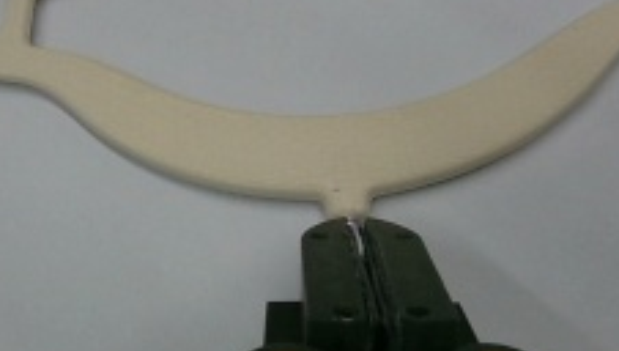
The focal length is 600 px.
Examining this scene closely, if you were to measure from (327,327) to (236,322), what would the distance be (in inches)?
1.57

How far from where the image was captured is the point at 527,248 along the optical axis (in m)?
0.111

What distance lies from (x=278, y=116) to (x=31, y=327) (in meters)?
0.064

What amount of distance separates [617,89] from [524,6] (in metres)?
0.028

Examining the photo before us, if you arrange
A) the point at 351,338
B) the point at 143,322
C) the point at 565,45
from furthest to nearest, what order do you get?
the point at 565,45, the point at 143,322, the point at 351,338

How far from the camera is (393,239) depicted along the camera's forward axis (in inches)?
3.42

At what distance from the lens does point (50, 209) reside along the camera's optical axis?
0.398 ft

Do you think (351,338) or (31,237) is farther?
(31,237)

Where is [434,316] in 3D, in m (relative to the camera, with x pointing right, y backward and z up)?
(0.015, -0.070, -0.017)

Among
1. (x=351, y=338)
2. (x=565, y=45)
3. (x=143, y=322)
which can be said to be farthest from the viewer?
(x=565, y=45)

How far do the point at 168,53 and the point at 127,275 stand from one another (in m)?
0.053

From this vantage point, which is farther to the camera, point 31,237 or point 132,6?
point 132,6

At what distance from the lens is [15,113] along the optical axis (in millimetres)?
133

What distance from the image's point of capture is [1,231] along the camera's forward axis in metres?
0.120

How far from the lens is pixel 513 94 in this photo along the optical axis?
0.125m

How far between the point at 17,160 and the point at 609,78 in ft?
0.416

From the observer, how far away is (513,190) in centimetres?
11.7

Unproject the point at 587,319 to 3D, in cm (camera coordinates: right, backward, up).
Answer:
(4.9, -10.4, -2.6)

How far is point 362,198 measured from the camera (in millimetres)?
112

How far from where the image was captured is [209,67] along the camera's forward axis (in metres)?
0.136

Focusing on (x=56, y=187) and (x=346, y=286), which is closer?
(x=346, y=286)

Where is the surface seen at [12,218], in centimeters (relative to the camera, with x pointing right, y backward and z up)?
(-6.1, -12.1, -0.9)
